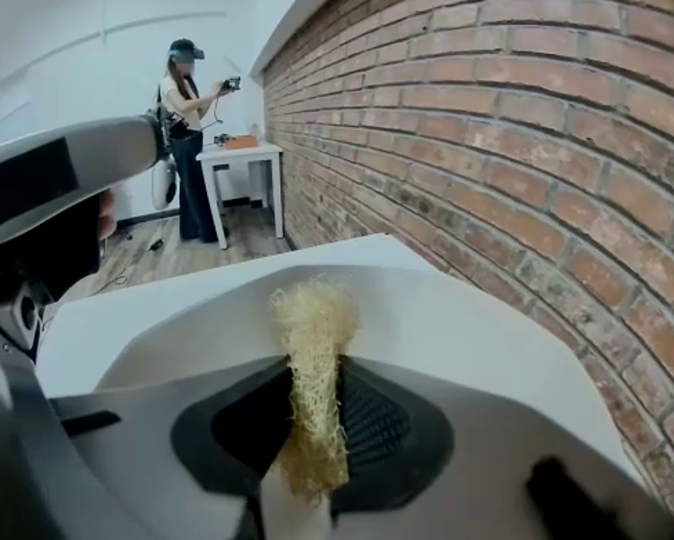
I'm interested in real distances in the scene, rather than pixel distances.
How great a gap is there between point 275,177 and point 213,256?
2.695ft

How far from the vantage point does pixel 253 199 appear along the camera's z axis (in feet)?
7.51

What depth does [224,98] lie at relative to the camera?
4.814 feet

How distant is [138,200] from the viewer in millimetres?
1768

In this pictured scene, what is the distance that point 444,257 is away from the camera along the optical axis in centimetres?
44.8

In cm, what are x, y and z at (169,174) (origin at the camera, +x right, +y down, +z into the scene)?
(-127.3, -71.8, 120.2)

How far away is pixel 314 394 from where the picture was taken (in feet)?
0.30

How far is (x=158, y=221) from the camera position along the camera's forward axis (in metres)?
1.94

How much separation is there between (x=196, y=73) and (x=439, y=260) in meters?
2.51

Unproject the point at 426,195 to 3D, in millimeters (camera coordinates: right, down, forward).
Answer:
(207, -168, 446)

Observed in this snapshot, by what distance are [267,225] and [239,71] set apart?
162.0cm

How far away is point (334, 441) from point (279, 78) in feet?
5.80

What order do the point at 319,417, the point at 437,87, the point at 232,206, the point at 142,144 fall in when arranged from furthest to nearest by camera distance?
the point at 232,206
the point at 437,87
the point at 319,417
the point at 142,144

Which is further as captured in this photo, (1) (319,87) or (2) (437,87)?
(1) (319,87)

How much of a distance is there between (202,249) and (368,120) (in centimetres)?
168.5

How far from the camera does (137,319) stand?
7.75 inches

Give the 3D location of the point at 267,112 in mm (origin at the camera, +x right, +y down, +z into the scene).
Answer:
(-614, -1436, 1535)

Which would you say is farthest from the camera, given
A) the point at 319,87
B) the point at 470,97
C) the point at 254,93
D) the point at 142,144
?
the point at 254,93

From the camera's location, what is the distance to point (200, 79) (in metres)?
1.28

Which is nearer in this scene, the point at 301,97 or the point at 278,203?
the point at 301,97

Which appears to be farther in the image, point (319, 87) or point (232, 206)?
point (232, 206)

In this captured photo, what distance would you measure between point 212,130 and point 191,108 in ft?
2.61

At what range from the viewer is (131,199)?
171.9cm
